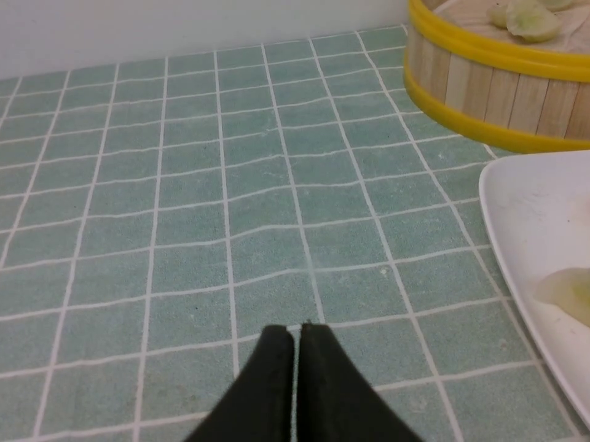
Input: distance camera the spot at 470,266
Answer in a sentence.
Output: The distance from the camera to the spot at 470,266 is 31.4 cm.
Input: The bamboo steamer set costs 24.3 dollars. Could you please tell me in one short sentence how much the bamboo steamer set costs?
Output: The bamboo steamer set costs 24.3 dollars.
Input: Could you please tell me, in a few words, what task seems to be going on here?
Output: Possibly moving or serving dumplings
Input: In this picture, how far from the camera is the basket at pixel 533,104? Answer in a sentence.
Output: From the viewpoint of this photo, the basket at pixel 533,104 is 36.6 cm away.
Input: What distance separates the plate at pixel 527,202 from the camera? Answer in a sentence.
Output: Relative to the camera, the plate at pixel 527,202 sits at a depth of 33.6 cm.
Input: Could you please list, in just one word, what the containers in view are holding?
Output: Food
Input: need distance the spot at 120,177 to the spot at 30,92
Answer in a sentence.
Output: A string stretched from the spot at 120,177 to the spot at 30,92 would measure 18.8 cm.
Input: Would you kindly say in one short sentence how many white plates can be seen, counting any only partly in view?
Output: There is one white plate, partly in view.
